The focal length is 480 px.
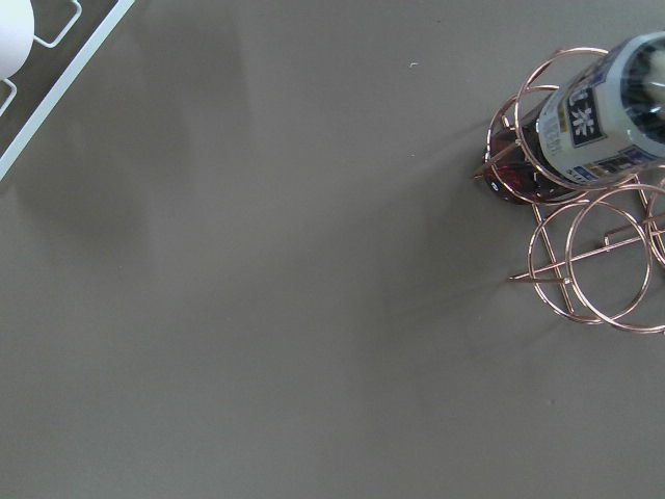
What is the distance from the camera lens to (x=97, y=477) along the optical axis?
386 mm

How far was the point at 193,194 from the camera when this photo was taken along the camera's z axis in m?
0.399

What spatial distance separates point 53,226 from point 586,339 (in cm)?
44.6

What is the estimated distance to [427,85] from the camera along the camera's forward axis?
40.4cm

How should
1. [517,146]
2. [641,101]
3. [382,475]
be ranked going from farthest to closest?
[382,475] > [517,146] > [641,101]

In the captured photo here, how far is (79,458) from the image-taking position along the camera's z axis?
0.387 metres

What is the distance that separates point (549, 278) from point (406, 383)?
0.145 m

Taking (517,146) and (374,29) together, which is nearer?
(517,146)

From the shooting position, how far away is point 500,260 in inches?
15.59

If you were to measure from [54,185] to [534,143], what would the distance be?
0.370 m

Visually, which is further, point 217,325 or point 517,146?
point 217,325

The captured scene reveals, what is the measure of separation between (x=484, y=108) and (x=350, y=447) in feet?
0.978

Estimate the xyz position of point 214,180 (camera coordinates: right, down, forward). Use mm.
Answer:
(-98, -59, 400)

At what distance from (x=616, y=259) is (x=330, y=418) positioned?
26.7cm

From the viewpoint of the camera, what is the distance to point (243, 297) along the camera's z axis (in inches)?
15.53

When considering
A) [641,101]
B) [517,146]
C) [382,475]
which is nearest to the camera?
[641,101]

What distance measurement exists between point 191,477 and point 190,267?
16.8cm

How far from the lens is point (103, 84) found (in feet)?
1.329

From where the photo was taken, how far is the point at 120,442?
15.27 inches

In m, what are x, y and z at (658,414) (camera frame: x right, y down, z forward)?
(0.263, 0.131, 0.388)

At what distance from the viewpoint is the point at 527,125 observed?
1.029 ft

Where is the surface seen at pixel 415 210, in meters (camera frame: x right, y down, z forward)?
(0.068, -0.034, 0.398)

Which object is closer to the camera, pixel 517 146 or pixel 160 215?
pixel 517 146
